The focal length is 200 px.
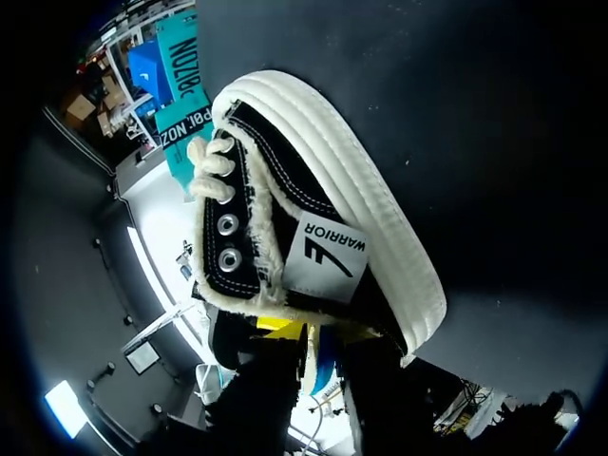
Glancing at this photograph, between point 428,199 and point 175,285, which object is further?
point 175,285

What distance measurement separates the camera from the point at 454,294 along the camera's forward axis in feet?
0.31

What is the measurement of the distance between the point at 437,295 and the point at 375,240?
0.181 ft

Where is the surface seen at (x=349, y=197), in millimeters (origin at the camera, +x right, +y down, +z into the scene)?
(16, -22, 94)

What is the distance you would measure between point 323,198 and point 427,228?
0.182ft

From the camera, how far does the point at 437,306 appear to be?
10.3 centimetres

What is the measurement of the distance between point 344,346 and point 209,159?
0.12m

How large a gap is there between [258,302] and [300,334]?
25 millimetres

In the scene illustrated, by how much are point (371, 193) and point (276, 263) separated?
0.193ft

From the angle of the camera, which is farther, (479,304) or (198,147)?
(198,147)

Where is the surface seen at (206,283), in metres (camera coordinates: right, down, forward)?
(-0.052, 0.020, 0.083)

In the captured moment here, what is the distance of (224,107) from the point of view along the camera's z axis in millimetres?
100

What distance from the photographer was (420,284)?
10.1 centimetres

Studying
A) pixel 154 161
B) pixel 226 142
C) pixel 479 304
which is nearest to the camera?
pixel 479 304

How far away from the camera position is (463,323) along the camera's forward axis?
0.09 m

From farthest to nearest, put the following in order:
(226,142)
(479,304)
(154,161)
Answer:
(154,161), (226,142), (479,304)

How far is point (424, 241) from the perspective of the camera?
0.320 ft

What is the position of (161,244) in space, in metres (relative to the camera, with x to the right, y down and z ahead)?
(-2.775, 0.046, 2.776)

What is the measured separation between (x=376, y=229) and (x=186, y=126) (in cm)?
47.0

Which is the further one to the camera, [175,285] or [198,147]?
[175,285]

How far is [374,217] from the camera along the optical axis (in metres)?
0.10

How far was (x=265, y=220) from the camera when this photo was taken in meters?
0.09

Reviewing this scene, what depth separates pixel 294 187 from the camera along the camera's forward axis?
9.5 cm
